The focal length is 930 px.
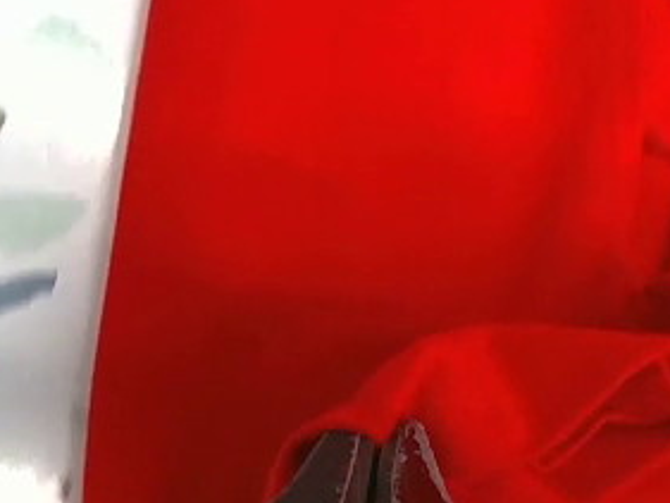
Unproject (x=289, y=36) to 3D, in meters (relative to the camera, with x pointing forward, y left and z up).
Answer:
(0.204, 0.009, 0.046)

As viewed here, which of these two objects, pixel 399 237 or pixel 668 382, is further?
pixel 399 237

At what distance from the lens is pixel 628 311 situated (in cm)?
25.3

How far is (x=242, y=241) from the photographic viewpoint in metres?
0.206

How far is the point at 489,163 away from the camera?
0.233m

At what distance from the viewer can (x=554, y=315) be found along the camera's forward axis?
245 millimetres

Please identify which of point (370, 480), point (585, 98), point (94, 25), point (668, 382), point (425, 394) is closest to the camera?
point (370, 480)

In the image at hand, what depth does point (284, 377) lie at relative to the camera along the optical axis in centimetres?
21.3

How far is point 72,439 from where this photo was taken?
0.656 ft

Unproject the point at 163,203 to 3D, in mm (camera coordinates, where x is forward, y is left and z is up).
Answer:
(198, 35, 10)

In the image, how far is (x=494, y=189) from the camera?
0.769 ft

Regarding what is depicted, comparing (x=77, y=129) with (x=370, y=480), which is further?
(x=77, y=129)

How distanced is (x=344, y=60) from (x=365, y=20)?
10 millimetres

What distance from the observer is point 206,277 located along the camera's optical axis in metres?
0.204

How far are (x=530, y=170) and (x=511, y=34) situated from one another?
1.37 inches

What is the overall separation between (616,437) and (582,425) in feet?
0.044

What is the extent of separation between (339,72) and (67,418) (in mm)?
94

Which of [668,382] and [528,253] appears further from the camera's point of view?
[528,253]

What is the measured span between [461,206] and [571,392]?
8.1 cm

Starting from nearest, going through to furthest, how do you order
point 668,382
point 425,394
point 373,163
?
1. point 425,394
2. point 668,382
3. point 373,163

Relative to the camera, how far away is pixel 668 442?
0.172 m

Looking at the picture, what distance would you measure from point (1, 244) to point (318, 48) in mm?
77

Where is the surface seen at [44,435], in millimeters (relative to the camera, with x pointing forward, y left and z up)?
(197, 60, -38)
